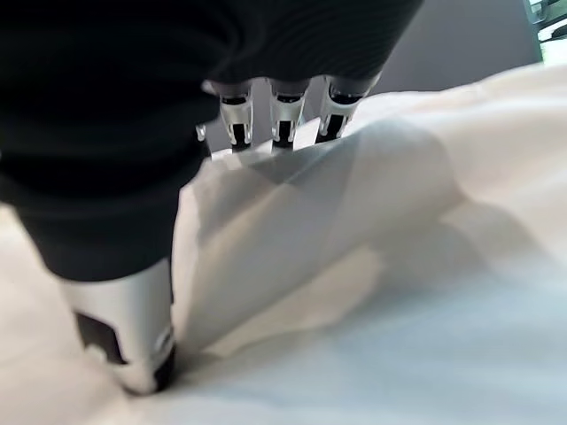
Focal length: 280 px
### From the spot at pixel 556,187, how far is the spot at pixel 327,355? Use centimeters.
12.4 cm

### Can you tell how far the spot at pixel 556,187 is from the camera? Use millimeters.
120 mm

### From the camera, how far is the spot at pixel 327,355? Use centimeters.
9.2 cm

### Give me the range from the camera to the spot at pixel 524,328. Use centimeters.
8.9 cm

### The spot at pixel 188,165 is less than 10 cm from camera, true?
yep

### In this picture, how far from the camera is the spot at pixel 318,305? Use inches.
4.2 in

